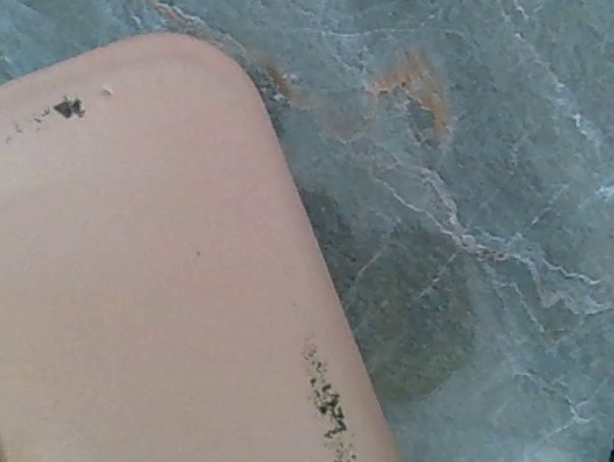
Range to the pink case seen at column 137, row 337 in centimeters?

8.7 centimeters

Distance between the pink case seen at column 137, row 337 and pixel column 596, row 370 please
Measure in centimeters.

9.6 centimeters

Say whether pixel column 596, row 370 is located less than 20 centimeters from the camera that shot this. Return a boolean.

true

How far apart are pixel column 373, row 36 and pixel column 575, row 84 in real space, point to point in centimeters?

4.1 centimeters

